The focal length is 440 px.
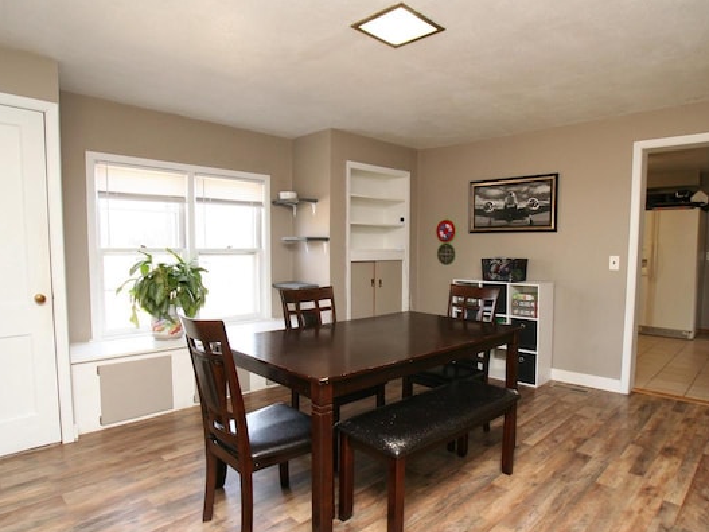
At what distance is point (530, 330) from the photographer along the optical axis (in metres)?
3.95

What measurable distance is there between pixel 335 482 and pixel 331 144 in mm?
2958

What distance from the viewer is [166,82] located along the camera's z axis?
3.12 metres

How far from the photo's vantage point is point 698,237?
579 centimetres

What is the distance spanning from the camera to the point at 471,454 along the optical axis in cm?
264

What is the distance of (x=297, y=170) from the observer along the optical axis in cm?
460

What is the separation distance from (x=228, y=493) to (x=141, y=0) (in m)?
2.41

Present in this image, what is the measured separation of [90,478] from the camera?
8.20 ft

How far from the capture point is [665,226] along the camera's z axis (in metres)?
5.99

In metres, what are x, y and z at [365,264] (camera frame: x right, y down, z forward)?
(0.12, -0.01, 4.59)

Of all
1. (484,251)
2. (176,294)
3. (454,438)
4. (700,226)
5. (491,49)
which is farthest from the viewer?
(700,226)

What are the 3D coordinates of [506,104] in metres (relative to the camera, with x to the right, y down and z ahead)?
(1.21, -1.28, 3.43)

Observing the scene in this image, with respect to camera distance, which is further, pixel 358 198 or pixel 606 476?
pixel 358 198

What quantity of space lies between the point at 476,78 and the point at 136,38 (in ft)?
6.68

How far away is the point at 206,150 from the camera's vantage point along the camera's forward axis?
160 inches

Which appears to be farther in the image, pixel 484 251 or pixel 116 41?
pixel 484 251

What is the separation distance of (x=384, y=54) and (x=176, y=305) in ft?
7.88

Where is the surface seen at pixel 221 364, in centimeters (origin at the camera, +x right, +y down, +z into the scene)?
(-52, 39, 176)

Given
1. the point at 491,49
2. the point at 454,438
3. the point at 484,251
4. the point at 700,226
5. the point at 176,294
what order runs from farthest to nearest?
the point at 700,226
the point at 484,251
the point at 176,294
the point at 491,49
the point at 454,438

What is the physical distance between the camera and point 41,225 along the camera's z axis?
2.84m

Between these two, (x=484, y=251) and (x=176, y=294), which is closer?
(x=176, y=294)

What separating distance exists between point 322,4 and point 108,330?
2.96 metres

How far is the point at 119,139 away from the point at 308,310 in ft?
6.82
